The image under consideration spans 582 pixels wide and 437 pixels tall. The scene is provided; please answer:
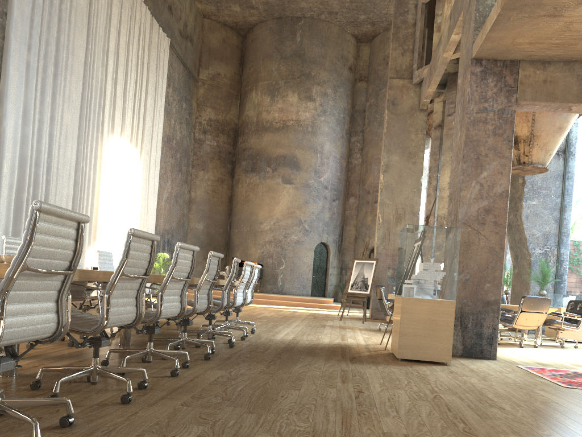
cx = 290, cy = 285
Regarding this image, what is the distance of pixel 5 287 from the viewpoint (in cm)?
194

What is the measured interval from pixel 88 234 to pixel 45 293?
1107 cm

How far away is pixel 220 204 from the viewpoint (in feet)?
71.1

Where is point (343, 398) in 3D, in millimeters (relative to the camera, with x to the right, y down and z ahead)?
(368, 786, 3496)

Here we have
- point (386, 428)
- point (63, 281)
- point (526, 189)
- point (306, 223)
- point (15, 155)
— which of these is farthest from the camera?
point (306, 223)

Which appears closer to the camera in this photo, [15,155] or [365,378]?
[365,378]

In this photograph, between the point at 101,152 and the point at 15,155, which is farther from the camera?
the point at 101,152

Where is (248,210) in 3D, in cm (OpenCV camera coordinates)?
(-179, -316, 2081)

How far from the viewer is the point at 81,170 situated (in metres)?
11.9

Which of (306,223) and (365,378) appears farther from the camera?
(306,223)

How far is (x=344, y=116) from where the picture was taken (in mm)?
21154

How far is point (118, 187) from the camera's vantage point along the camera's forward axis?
1391 cm

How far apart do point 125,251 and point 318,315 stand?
1067 centimetres

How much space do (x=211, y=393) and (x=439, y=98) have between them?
13.3 m

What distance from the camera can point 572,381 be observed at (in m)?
5.04

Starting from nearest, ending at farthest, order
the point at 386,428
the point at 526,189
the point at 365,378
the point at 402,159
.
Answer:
the point at 386,428
the point at 365,378
the point at 526,189
the point at 402,159

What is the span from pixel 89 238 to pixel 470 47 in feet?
31.9

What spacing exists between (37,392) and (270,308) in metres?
12.0

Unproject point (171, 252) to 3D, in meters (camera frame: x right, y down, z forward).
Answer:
(-4.57, -1.29, 19.15)

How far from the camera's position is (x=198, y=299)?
15.2 ft

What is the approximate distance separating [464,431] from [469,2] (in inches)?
247

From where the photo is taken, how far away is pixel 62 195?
11.2 m

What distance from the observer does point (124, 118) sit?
45.6ft
